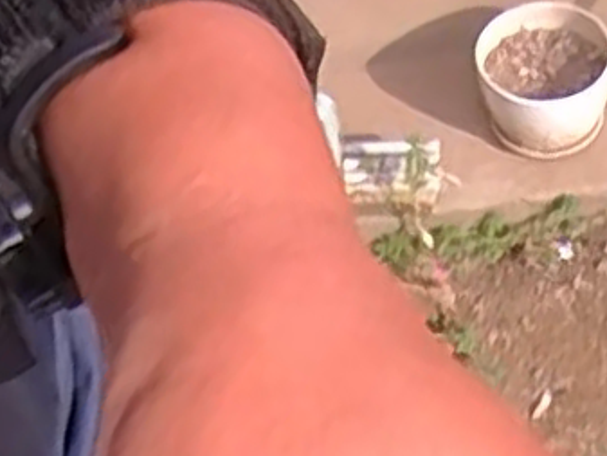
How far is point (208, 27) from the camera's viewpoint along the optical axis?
0.23 meters

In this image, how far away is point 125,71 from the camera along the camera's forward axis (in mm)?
220

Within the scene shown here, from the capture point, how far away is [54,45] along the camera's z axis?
229 millimetres

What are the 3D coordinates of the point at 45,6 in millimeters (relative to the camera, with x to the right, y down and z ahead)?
(-51, -45, 234)

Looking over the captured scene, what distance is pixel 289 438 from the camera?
0.16 meters

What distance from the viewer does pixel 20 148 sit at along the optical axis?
0.23m

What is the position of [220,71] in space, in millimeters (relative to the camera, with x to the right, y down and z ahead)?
(-15, -30, 216)

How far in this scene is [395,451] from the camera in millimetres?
160

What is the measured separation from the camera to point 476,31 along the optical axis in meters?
1.37

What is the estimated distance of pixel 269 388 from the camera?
0.17 meters

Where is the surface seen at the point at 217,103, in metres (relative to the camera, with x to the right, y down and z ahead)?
(-0.016, -0.023, 0.210)

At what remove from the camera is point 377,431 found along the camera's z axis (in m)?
0.16
